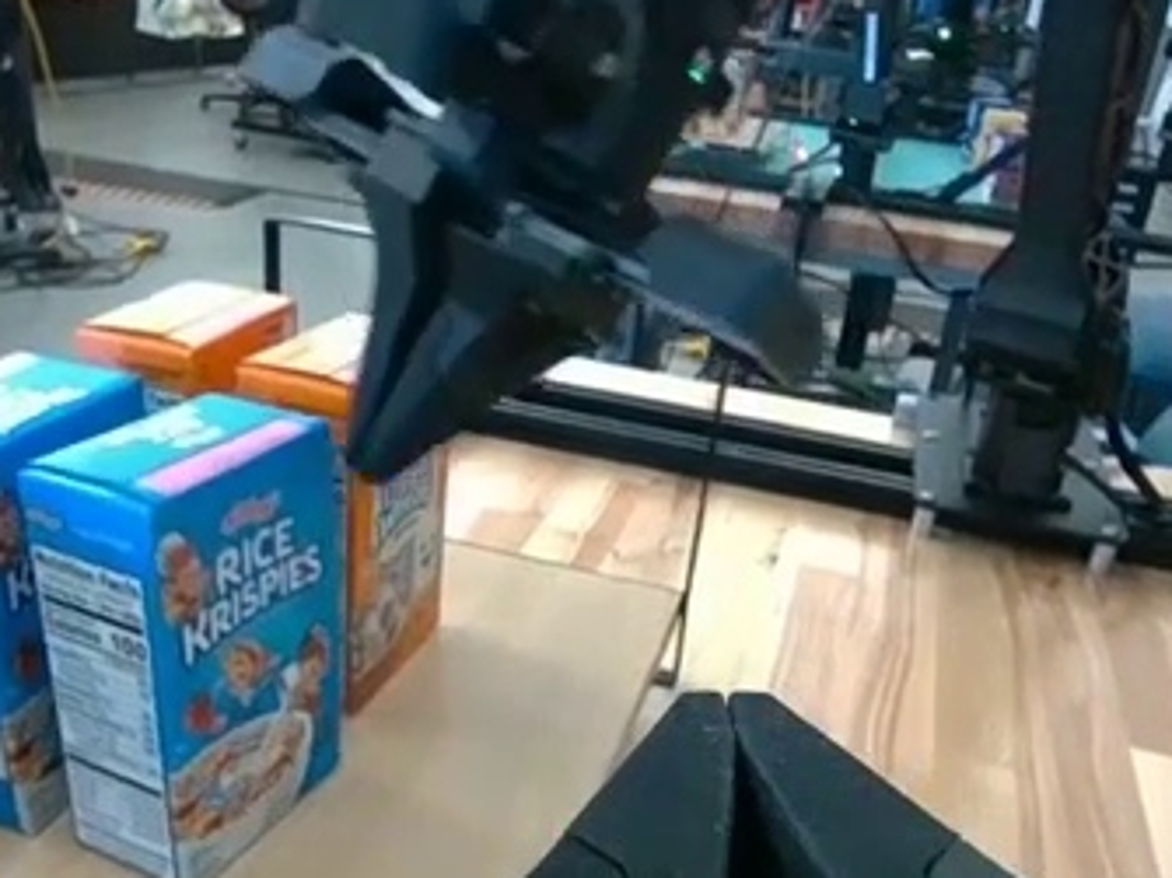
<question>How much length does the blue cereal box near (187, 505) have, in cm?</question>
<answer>That's around 12.9 cm.</answer>
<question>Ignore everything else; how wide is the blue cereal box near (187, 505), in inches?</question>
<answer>roughly 3.2 in</answer>
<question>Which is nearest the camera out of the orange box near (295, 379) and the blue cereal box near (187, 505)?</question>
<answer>Closer: the blue cereal box</answer>
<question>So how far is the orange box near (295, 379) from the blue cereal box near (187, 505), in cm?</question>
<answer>It's about 8.6 cm.</answer>
